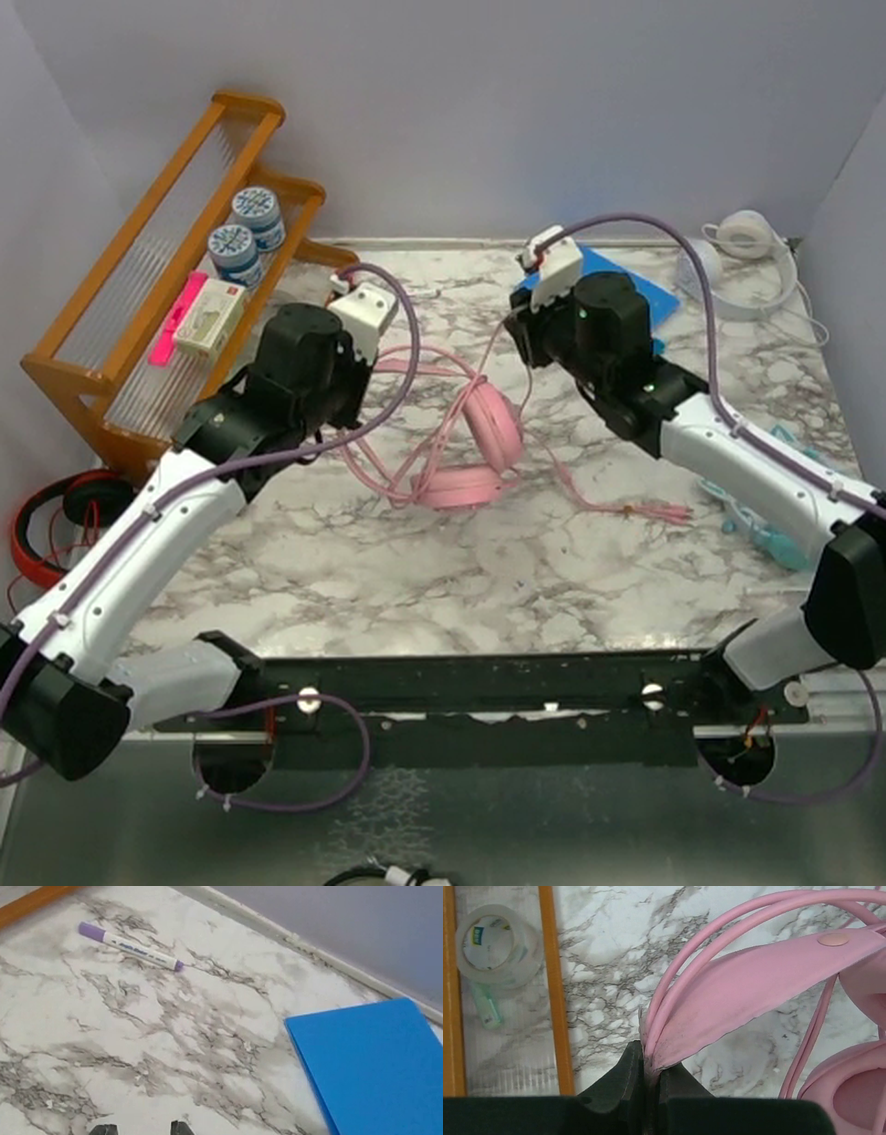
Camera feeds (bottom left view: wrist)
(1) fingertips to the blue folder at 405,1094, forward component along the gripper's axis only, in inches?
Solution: 7 in
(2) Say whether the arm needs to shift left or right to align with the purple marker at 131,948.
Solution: left
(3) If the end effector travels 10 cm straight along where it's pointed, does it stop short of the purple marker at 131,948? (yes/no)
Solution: yes
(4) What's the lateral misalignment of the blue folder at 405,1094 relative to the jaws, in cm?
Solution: right 25 cm
